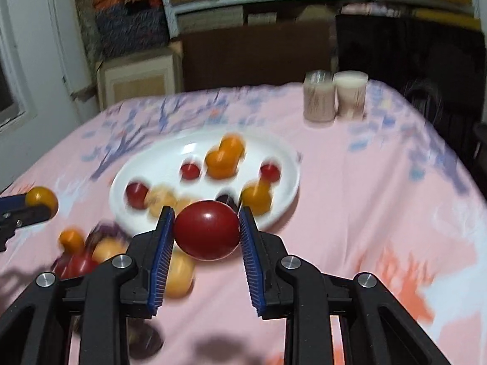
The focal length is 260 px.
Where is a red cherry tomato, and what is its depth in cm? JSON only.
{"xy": [206, 226], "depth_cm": 10.7}
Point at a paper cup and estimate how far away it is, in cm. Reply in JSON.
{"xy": [351, 83], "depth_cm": 42.0}
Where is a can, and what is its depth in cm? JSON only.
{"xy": [318, 83], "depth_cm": 43.8}
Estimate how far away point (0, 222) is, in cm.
15.0
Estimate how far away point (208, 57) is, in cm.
138.8
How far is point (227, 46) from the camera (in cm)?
133.6
